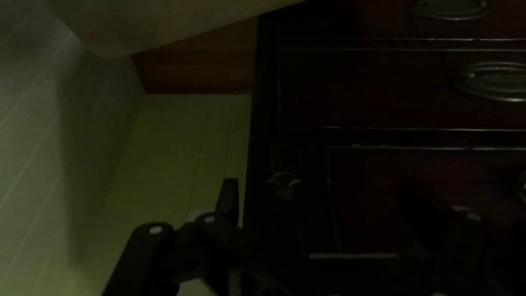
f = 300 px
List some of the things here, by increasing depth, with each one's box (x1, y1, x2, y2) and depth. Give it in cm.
1. dark wooden dresser: [244, 0, 526, 296], 27.7 cm
2. beige fabric cushion: [48, 0, 303, 58], 38.7 cm

